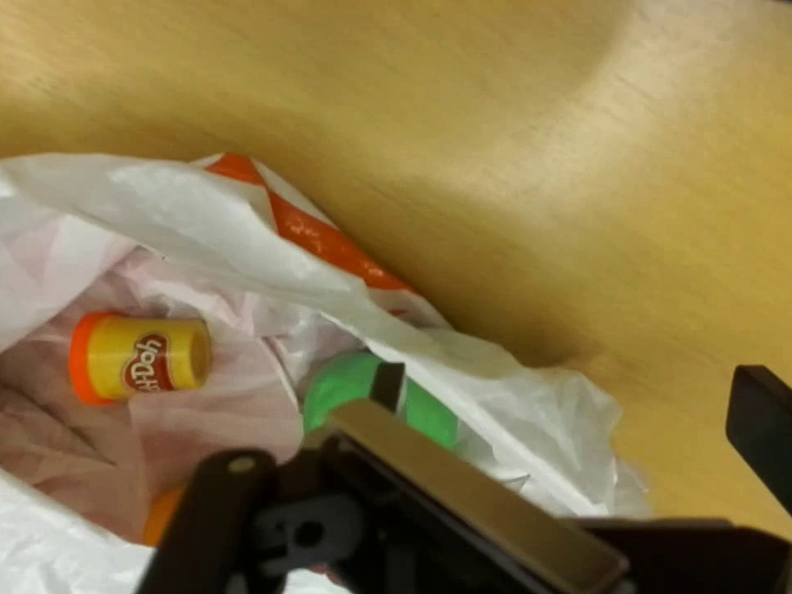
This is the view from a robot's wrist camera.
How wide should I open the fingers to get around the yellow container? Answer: Approximately 1.6 inches
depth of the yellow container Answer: Approximately 12.4 inches
